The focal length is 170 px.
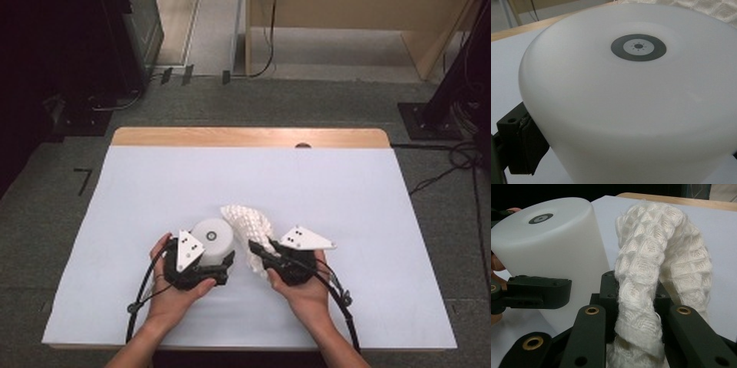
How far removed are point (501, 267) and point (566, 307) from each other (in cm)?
8.2

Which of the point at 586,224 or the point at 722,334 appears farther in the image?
the point at 722,334

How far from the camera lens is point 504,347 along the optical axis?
19.0 centimetres

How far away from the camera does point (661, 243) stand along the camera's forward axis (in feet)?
0.263

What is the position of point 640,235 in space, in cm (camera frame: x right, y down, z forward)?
(1.3, -2.0, 8.2)

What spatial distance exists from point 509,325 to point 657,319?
214mm

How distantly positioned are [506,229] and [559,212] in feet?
0.132

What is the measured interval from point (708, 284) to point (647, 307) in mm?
59

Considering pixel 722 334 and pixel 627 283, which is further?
pixel 722 334

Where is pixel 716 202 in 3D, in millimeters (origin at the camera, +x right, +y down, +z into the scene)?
(249, -180, 400)

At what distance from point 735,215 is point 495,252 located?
376 mm

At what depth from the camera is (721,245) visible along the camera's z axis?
248mm

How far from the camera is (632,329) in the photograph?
0.219ft

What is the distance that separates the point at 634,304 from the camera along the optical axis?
68 mm

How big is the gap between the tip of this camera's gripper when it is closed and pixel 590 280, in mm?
43

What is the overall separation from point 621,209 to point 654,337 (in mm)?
415

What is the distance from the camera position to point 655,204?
0.091m

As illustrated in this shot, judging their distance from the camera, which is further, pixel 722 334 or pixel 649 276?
pixel 722 334

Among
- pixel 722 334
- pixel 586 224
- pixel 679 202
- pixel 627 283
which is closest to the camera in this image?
pixel 627 283

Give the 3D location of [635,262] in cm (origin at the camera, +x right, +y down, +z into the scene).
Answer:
(1.0, -0.6, 7.6)

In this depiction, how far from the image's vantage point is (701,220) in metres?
0.315

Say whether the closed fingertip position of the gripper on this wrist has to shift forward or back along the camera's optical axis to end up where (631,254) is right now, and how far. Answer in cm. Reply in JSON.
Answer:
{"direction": "back", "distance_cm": 3.2}

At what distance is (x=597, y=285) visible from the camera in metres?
0.150

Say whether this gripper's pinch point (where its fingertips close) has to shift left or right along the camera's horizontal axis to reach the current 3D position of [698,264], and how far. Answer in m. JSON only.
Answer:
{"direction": "right", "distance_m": 0.044}

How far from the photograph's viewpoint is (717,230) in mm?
280

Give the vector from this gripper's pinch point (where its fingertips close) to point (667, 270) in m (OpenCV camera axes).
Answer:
(0.027, -0.010, 0.001)

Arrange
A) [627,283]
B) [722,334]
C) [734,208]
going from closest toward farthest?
[627,283] < [722,334] < [734,208]
